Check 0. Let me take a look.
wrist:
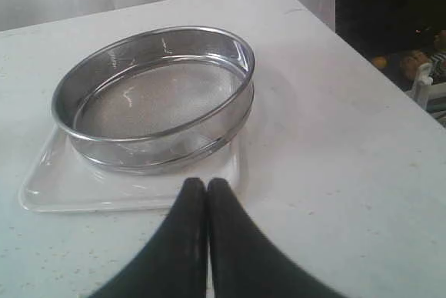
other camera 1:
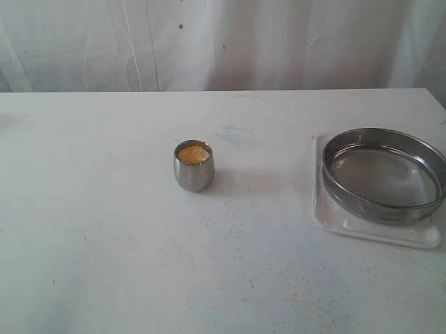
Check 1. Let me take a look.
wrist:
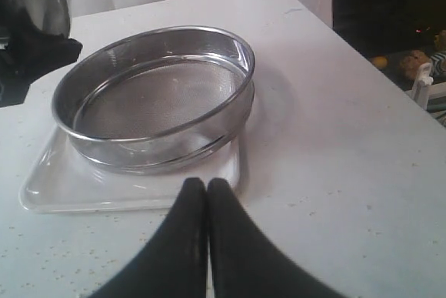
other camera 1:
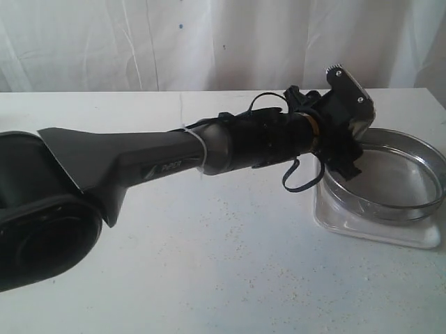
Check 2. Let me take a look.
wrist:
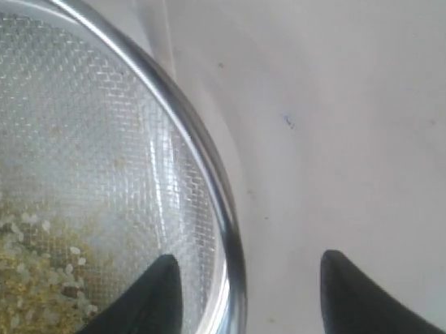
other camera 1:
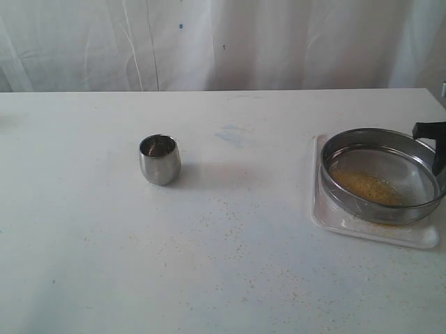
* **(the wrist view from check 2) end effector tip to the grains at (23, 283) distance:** 4 inches
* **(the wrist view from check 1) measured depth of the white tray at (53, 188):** 14 inches
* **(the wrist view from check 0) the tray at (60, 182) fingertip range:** 11 inches
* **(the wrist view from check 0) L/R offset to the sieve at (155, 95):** left by 2 inches
